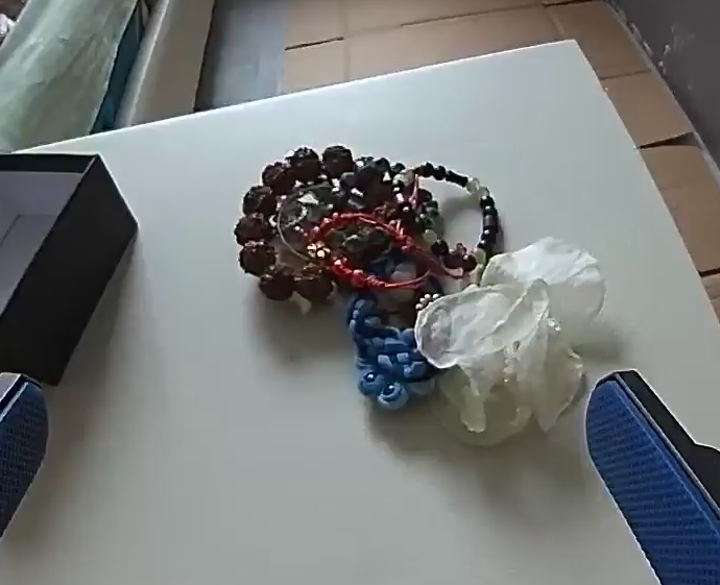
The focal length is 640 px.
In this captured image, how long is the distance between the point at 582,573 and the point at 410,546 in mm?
67

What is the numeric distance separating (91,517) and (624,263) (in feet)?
0.896

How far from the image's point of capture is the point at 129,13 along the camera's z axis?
2.539ft

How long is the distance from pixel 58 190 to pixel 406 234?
0.214 meters

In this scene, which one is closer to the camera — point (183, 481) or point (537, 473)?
point (537, 473)

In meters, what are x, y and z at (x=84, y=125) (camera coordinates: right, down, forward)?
(-0.285, -0.167, 0.605)

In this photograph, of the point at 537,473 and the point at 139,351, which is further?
the point at 139,351

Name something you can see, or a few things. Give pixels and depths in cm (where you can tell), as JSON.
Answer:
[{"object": "blue knotted cord", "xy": [388, 360]}, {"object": "crumpled clear bag", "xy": [513, 349]}, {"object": "jewelry", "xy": [367, 245], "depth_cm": 30.5}, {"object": "table", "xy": [263, 532], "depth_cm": 25.2}, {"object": "box", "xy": [13, 266]}]

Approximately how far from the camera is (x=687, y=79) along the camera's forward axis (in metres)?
0.902

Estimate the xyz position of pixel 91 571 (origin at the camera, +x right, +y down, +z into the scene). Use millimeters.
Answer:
(-113, 127, 247)

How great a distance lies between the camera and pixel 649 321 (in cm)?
26.9

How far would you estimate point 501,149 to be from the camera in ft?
1.153

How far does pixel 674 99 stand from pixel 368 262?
0.890 meters

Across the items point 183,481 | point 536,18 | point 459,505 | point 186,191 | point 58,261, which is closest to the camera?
point 459,505

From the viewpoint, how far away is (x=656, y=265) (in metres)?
0.284

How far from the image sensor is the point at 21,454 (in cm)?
9.4

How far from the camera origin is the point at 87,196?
1.043 ft

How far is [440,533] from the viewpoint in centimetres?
23.9
